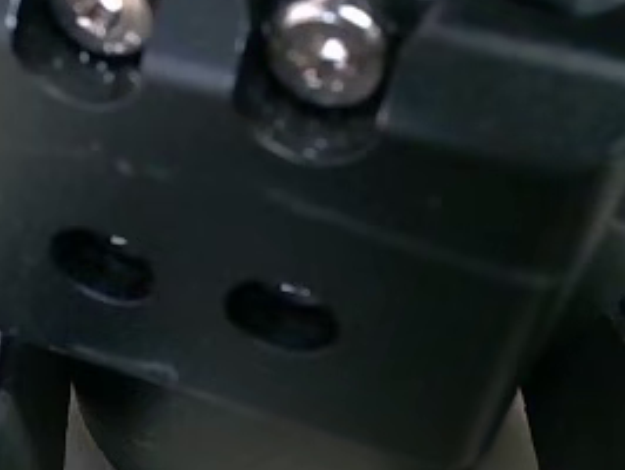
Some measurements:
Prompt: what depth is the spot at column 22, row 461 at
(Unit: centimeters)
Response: 6.8cm.

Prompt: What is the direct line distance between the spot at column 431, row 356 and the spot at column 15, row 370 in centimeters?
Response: 3.3cm.

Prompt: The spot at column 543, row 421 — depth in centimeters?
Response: 8.2cm.

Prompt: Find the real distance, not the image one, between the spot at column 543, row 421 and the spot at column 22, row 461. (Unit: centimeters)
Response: 4.3cm.

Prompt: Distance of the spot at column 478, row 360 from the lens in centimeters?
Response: 5.0cm.

